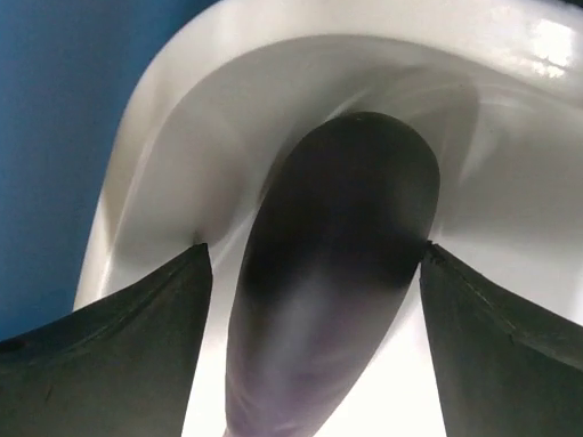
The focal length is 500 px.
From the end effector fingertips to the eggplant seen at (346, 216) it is 3.0 centimeters.
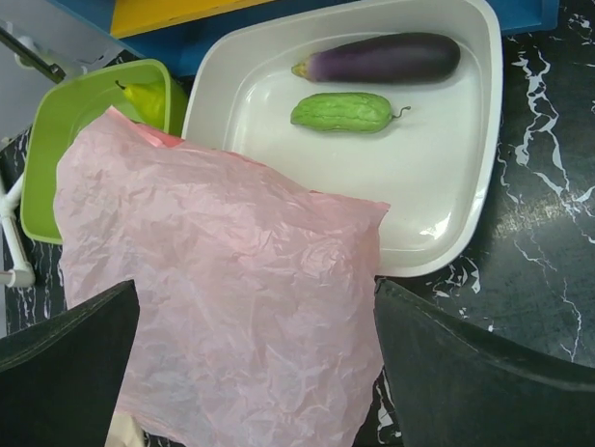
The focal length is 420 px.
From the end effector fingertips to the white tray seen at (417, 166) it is 35.9 centimeters.
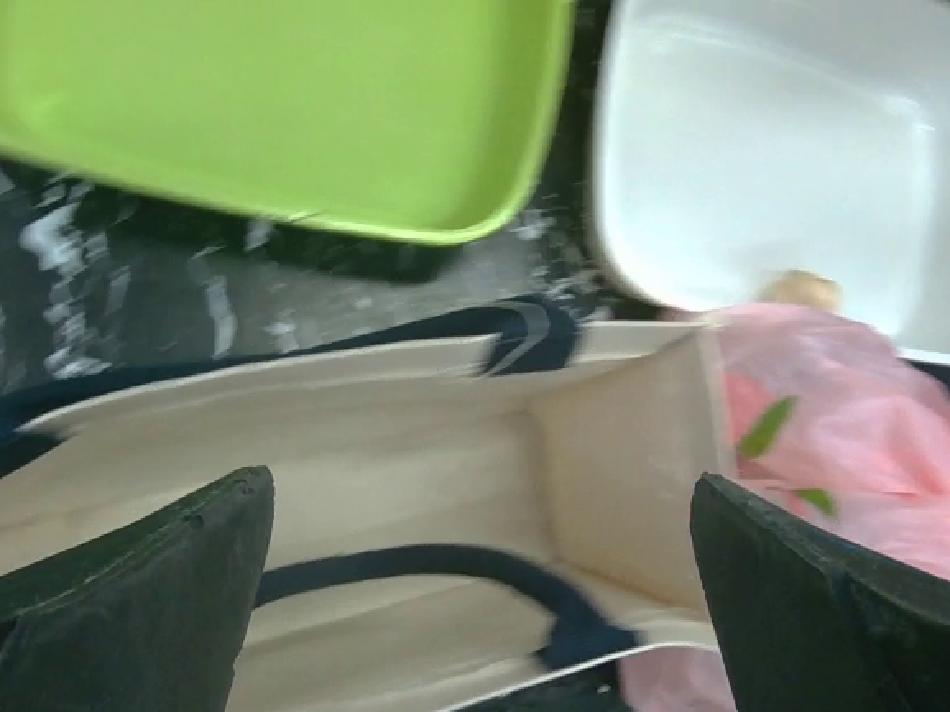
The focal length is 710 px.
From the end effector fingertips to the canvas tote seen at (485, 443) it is 35.8 centimeters.
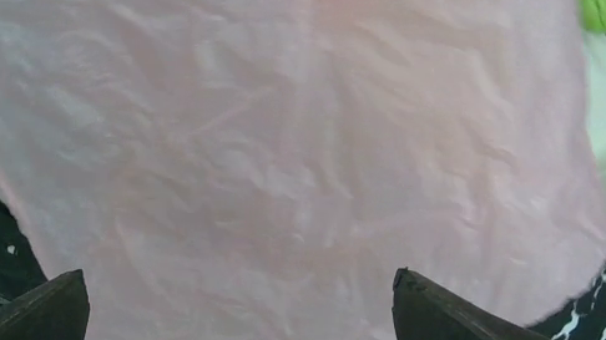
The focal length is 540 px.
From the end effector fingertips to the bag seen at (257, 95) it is 11.1 centimeters.
